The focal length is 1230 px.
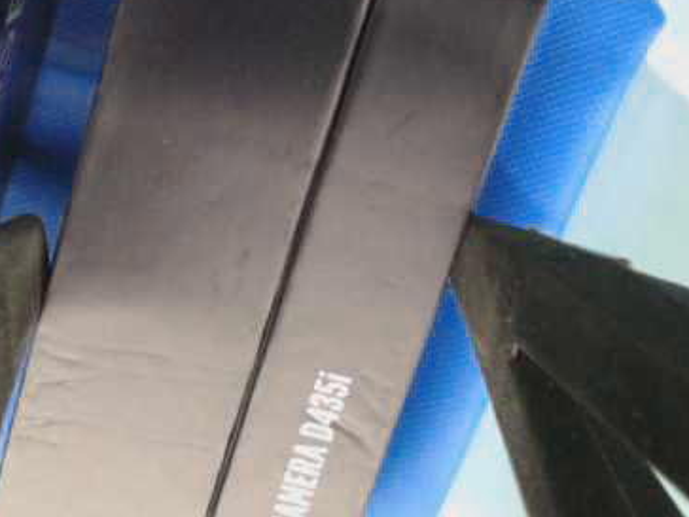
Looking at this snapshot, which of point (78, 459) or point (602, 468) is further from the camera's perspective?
point (78, 459)

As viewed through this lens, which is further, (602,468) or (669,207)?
(669,207)

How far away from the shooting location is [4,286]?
0.429ft

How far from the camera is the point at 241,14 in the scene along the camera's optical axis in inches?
5.55

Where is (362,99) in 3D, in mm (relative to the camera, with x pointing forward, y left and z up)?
(147, -2, 19)

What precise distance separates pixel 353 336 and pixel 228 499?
2.9 centimetres

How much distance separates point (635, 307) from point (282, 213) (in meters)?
0.051

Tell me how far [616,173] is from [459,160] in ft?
0.313

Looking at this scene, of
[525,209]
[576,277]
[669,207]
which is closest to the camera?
[576,277]

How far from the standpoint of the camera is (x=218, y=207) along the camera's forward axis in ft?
0.493

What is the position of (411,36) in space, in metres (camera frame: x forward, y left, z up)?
(0.144, -0.008, 0.026)

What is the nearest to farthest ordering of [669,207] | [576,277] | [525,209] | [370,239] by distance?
[576,277], [370,239], [669,207], [525,209]

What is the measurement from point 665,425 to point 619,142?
14.7cm

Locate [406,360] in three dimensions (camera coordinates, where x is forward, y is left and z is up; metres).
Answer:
(0.161, -0.008, -0.013)

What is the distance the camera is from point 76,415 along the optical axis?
0.524ft

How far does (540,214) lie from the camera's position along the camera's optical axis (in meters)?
0.248

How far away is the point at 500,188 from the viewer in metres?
0.248

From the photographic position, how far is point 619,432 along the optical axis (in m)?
0.109

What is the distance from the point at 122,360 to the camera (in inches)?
6.19

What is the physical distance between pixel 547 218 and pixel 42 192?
10.3 centimetres

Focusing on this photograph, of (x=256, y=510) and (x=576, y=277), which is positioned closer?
(x=576, y=277)

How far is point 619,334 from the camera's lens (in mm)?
110

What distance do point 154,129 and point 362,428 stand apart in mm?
49
